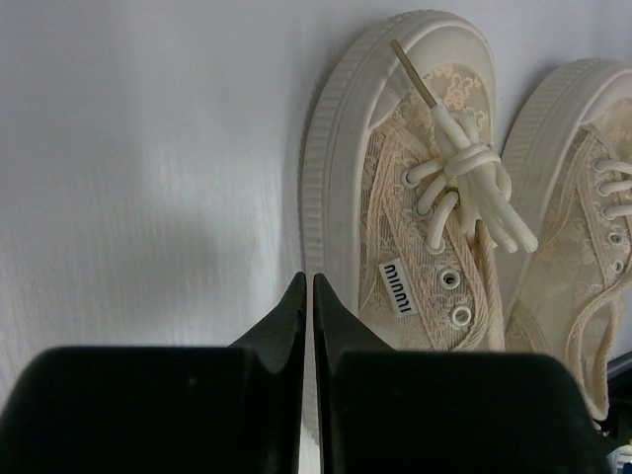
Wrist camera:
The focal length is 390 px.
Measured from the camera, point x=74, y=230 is 161 mm away.
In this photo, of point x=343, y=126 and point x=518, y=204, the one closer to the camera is point x=343, y=126.
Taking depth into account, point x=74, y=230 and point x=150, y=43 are 87 mm apart.
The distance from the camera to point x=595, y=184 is 234 mm.
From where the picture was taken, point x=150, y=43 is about 167 mm away.
